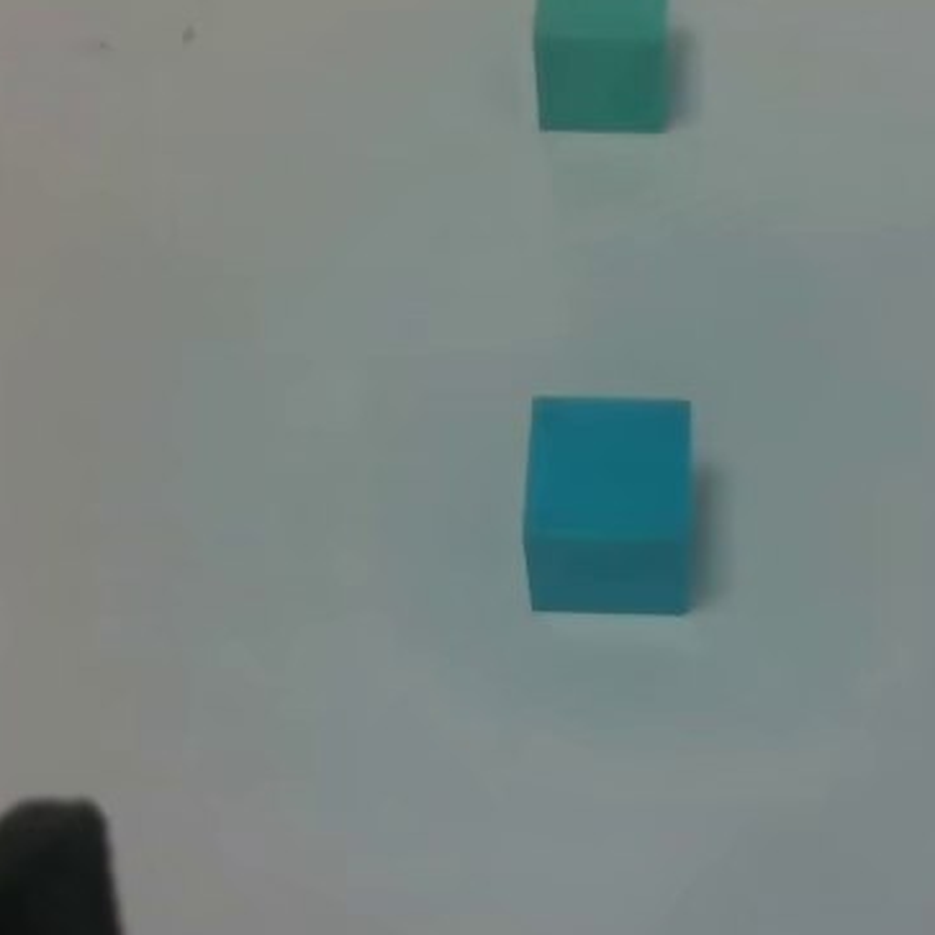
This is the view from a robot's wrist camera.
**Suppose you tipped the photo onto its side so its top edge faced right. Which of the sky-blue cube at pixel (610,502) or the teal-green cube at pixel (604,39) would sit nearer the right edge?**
the teal-green cube

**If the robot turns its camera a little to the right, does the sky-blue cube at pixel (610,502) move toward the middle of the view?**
yes

